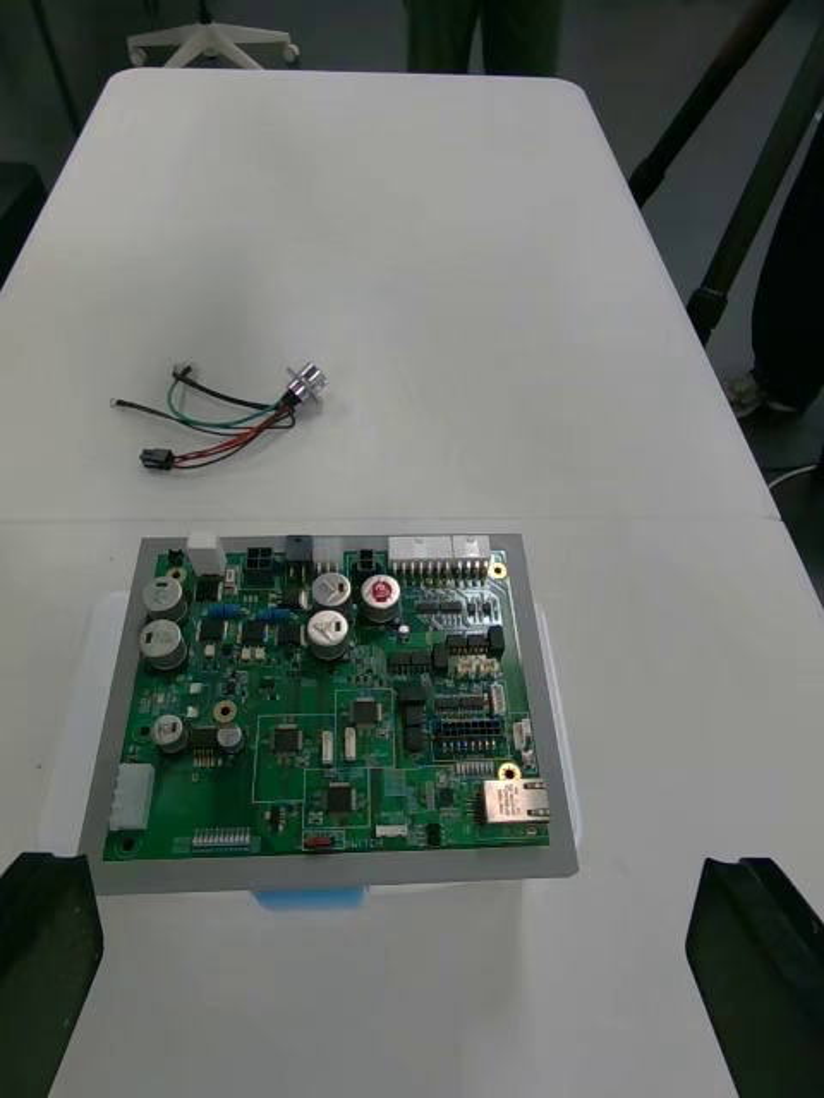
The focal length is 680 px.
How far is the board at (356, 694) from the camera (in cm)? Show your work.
Physical span ≈ 17.0 cm
Endpoints: (130, 703), (526, 688)
Span in pixels = √((526 − 130)² + (703 − 688)²) = 396 px
Depth = focal length × physical span ÷ span in pixels = 680 × 17.0 ÷ 396 = 29.2 cm
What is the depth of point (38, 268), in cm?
70.2
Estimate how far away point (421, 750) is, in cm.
27.9
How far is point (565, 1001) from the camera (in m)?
0.35
